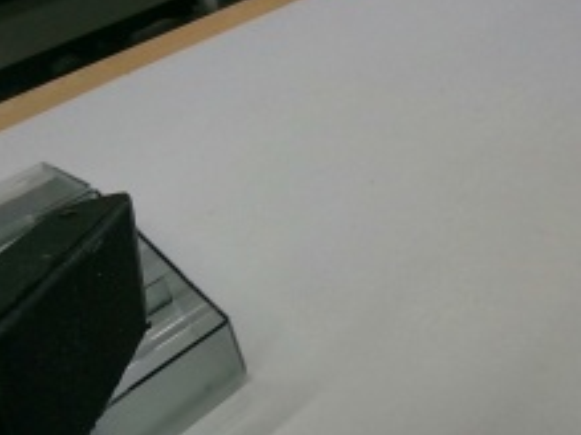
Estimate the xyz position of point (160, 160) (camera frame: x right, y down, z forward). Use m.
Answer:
(-0.085, -0.038, 0.397)

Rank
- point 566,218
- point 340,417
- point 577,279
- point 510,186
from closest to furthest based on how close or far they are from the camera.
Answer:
point 340,417 → point 577,279 → point 566,218 → point 510,186

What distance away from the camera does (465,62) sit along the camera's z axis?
0.434 m

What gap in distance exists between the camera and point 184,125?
0.428m

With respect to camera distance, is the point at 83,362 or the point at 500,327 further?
the point at 500,327

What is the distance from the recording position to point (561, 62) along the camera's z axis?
0.412 m

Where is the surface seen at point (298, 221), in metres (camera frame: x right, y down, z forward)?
(0.005, 0.002, 0.322)

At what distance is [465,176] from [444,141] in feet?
0.127

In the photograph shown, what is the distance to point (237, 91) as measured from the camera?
0.457 metres

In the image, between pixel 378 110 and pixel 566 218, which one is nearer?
pixel 566 218

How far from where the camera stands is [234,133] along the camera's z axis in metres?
0.408

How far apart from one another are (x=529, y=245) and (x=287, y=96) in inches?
8.87

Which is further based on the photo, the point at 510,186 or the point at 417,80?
the point at 417,80

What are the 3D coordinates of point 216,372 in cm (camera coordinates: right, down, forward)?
(-2.8, 6.0, 22.4)

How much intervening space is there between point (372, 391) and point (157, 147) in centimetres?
24.9

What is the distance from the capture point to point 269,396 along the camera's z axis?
0.780 ft

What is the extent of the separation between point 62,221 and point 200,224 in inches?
9.72

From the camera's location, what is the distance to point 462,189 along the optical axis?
31.9 cm

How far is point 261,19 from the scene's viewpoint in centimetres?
56.4

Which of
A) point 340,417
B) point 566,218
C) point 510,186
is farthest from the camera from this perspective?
point 510,186

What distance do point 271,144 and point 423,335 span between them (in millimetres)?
186

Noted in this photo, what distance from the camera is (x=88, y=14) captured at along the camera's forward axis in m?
1.868

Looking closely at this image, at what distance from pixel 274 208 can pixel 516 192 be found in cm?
13.6
